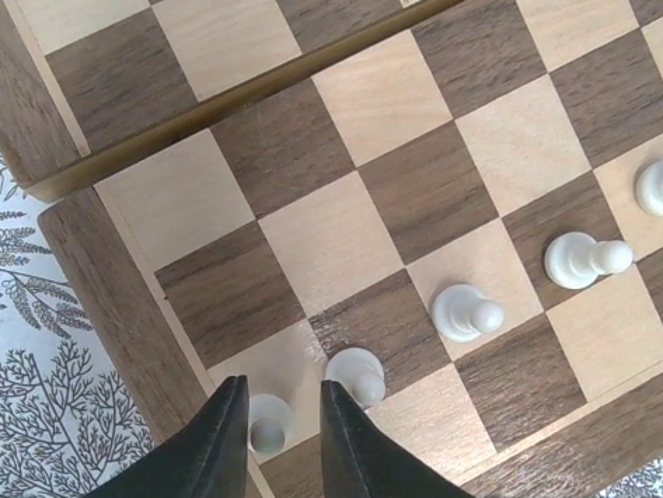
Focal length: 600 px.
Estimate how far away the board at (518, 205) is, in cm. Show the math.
True span ≈ 14.2 cm
Edges: (418, 24), (657, 455)
Apparent span = √((657 - 418)² + (455 - 24)²) = 493 px
Depth = focal length · true span / apparent span = 600 · 14.2 / 493 = 17.3 cm
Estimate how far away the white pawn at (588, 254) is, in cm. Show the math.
True span ≈ 2.1 cm
Edges: (546, 273), (618, 241)
Apparent span = √((618 - 546)² + (273 - 241)²) = 79 px
Depth = focal length · true span / apparent span = 600 · 2.1 / 79 = 15.9 cm
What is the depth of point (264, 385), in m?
0.165
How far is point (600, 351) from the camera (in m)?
0.174
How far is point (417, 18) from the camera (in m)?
0.167
